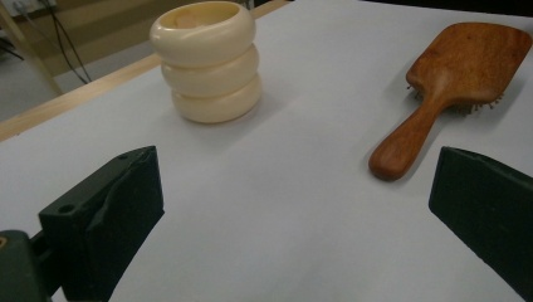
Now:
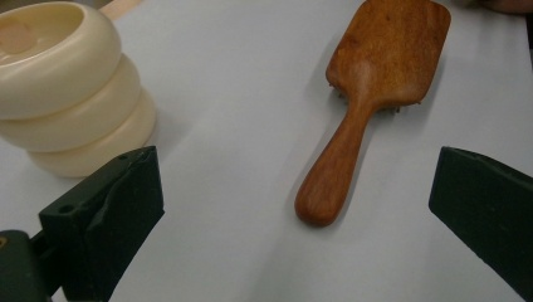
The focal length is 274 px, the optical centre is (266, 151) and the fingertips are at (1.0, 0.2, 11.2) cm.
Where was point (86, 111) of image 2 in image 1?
[222, 72]
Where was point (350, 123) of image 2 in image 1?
[424, 110]
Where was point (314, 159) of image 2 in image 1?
[389, 133]
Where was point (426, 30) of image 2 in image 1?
[505, 48]
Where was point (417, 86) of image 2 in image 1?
[491, 89]
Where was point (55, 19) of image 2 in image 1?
[213, 14]
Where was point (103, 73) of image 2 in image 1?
[242, 48]
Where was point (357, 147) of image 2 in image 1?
[428, 127]
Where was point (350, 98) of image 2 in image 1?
[425, 93]
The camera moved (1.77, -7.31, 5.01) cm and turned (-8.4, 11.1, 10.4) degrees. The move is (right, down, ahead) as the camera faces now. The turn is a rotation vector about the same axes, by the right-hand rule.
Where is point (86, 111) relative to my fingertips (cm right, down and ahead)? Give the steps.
Same point in image 1: (222, 72)
Lens distortion: small
Corrected for the turn = (222, 72) rotated by (8.4, -11.1, -10.4) degrees = (142, 36)
Shift in y = 36 − 111 = -75 px
Pixels from centre = 36 − 151 = -115 px
Depth = (focal length × move down − pixels from centre × move ahead) ÷ shift = (274 × (-7.31) − (-115) × 5.01) ÷ (-75) = (-2002.94 − (-576.15)) ÷ (-75) = -1426.79 ÷ (-75) = 19.0 cm
Right of the camera ≈ -12.7 cm
Down from the camera ≈ -2.8 cm
Offset = (right, down, depth) − fingertips = (-12.7, -2.8, 19.0) − (1.0, 0.2, 11.2) = (-13.7, -3.0, 7.8) cm
Is that point where the fingertips would close? no
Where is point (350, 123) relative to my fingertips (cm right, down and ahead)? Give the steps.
Same point in image 1: (424, 110)
Lens distortion: small
Corrected for the turn = (424, 110) rotated by (8.4, -11.1, -10.4) degrees = (352, 51)
Shift in y = 51 − 123 = -72 px
Pixels from centre = 51 − 151 = -100 px
Depth = (focal length × move down − pixels from centre × move ahead) ÷ shift = (274 × (-7.31) − (-100) × 5.01) ÷ (-72) = (-2002.94 − (-501)) ÷ (-72) = -1501.94 ÷ (-72) = 20.9 cm
Right of the camera = (x − centre x) × depth ÷ focal length = (350 − 266) × 20.9 ÷ 274 = 6.4 cm
Down from the camera = (y − centre y) × depth ÷ focal length = (123 − 151) × 20.9 ÷ 274 = -2.1 cm
Offset = (right, down, depth) − fingertips = (6.4, -2.1, 20.9) − (1.0, 0.2, 11.2) = (5.4, -2.3, 9.7) cm
Is that point where the fingertips would close? no
